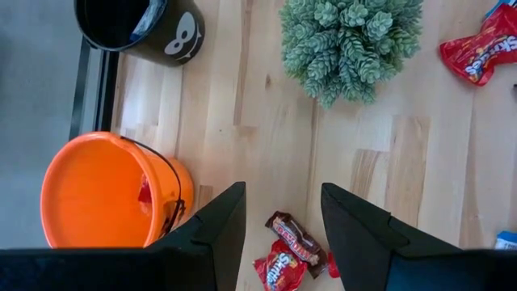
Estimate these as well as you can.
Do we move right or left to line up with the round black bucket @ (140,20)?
left

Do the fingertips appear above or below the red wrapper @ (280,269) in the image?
above

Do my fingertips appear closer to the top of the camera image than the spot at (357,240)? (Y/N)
Y

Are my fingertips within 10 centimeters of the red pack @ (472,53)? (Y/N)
N

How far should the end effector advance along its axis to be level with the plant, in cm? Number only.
15.9

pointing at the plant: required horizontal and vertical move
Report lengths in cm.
right by 7.1, up by 6.9

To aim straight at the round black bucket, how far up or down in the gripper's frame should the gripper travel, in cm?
up by 10.5

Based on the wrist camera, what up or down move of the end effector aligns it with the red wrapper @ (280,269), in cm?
down by 21.4

